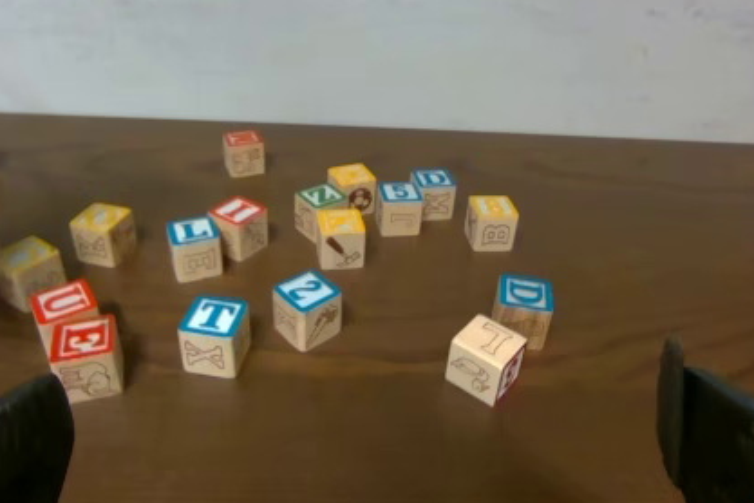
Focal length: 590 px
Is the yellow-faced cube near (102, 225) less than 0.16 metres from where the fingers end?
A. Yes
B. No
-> B
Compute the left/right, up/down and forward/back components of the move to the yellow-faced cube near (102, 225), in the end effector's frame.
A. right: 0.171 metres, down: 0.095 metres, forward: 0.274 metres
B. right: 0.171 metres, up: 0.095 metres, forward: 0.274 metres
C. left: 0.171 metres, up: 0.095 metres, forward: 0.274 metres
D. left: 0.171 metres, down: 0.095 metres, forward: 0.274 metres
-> D
